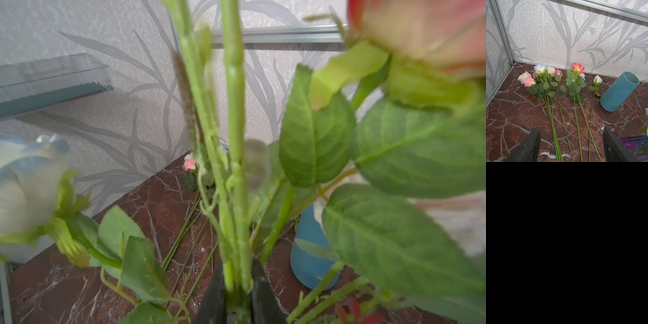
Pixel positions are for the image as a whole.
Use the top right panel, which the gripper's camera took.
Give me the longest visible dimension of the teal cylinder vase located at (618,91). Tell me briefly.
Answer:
Somewhere around 220 millimeters.
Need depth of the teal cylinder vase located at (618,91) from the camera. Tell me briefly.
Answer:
The depth is 413 millimeters.
